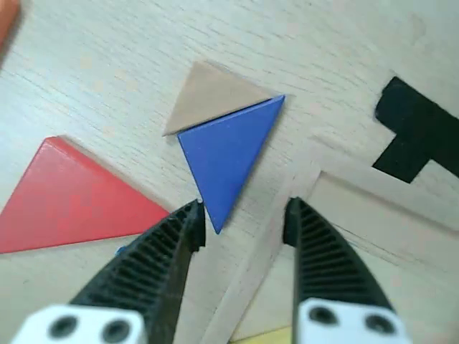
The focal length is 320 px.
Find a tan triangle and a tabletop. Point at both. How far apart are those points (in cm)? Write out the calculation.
Tan triangle: pixel (211, 94), depth ≈ 14.0 cm
Tabletop: pixel (107, 65), depth ≈ 14.3 cm
Difference across the image ≈ 4.7 cm
Depth difference = 14.3 - 14.0 = 0.3 cm
Total distance = √(difference across the image² + depth difference²) = √(4.7² + 0.3²) = 4.7 cm
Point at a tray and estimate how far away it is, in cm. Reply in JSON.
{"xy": [267, 241], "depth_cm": 15.0}
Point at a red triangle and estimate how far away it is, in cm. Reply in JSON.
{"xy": [71, 194], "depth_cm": 15.0}
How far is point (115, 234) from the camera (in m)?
0.153
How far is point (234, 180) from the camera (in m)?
0.145
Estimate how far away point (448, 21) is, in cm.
13.3
